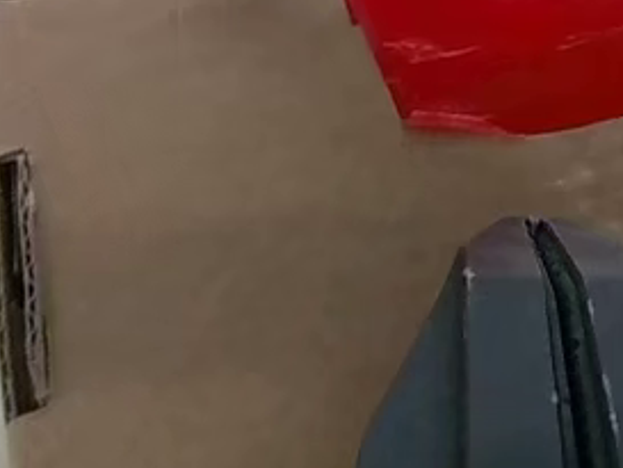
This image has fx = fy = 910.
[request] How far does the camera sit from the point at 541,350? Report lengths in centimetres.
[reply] 7 centimetres
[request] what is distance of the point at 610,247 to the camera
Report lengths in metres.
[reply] 0.09 metres
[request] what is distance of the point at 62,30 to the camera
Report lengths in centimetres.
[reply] 14 centimetres
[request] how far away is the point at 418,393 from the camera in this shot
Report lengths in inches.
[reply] 3 inches
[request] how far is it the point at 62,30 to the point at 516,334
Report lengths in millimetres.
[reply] 92 millimetres
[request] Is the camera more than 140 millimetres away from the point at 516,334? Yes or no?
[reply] no
